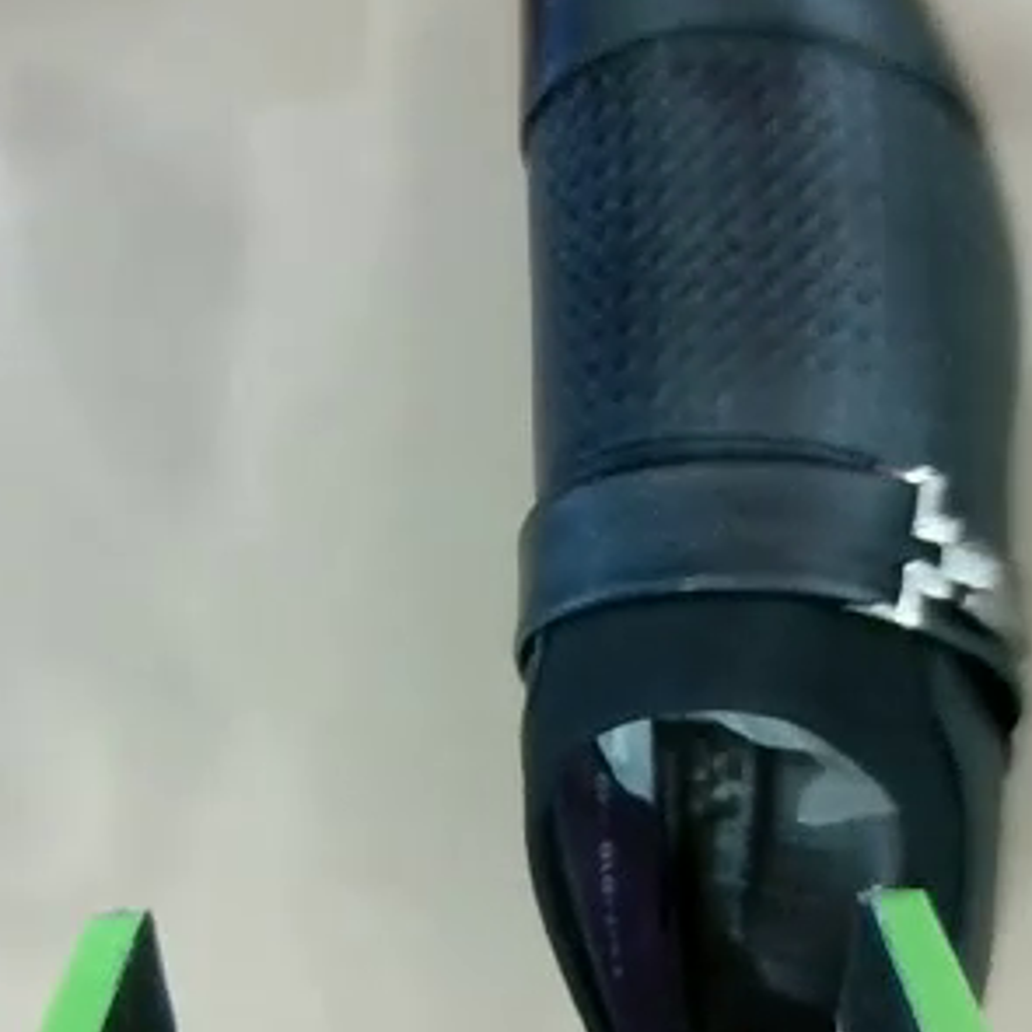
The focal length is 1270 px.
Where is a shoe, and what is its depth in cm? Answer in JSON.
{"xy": [767, 404], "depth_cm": 18.8}
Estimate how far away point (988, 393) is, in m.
0.203
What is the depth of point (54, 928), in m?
0.390
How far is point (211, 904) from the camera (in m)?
0.357
